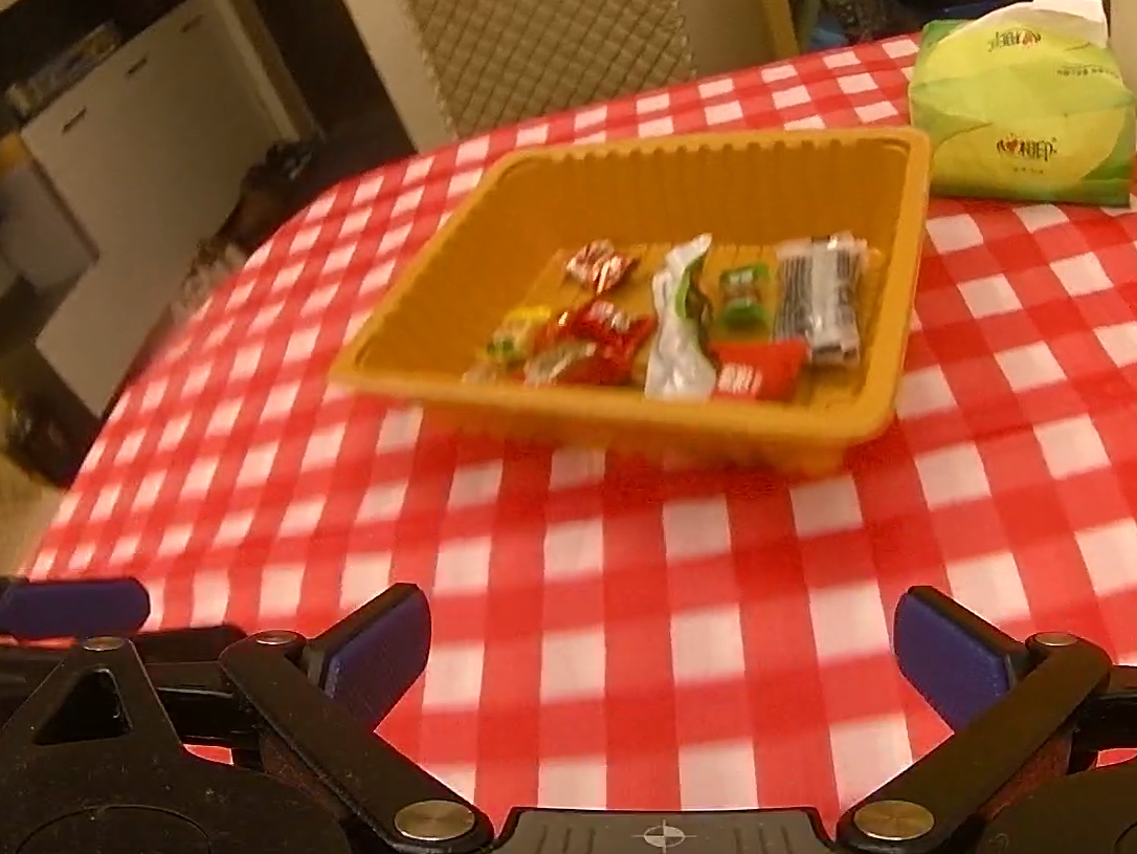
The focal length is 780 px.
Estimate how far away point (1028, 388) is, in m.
0.330
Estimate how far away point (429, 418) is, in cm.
42.7
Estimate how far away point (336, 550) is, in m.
0.375
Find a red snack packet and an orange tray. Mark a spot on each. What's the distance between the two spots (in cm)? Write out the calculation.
Red snack packet: at (749, 369), depth ≈ 35.3 cm
Orange tray: at (760, 190), depth ≈ 43.1 cm
Offset across the image ≈ 10.7 cm
Depth offset = 43.1 - 35.3 = 7.8 cm
Straight-line distance = √(offset across the image² + depth offset²) = √(10.7² + 7.8²) = 13.2 cm
